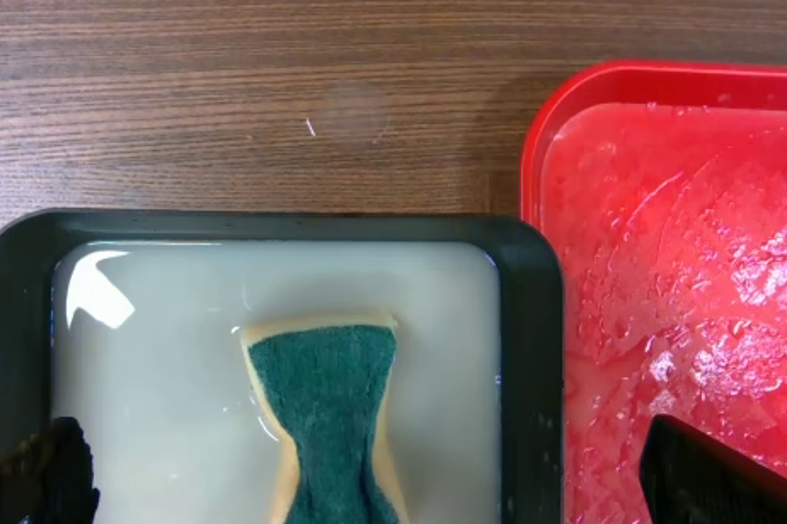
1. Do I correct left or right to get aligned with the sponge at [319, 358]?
left
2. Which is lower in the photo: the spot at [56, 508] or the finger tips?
the spot at [56, 508]
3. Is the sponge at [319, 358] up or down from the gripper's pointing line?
down
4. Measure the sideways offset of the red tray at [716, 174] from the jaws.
right: 15.2 centimeters
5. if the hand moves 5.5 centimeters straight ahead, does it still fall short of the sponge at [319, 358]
yes
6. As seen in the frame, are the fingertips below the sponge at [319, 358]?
yes
